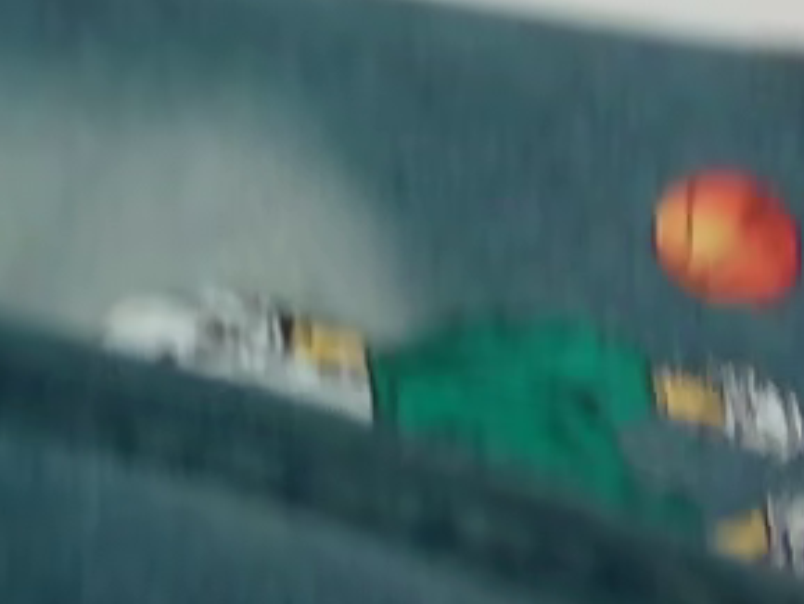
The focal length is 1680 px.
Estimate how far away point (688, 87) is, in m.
0.348
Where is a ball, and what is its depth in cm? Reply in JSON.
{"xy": [727, 235], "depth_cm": 32.6}
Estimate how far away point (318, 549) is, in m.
0.273
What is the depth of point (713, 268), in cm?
32.1
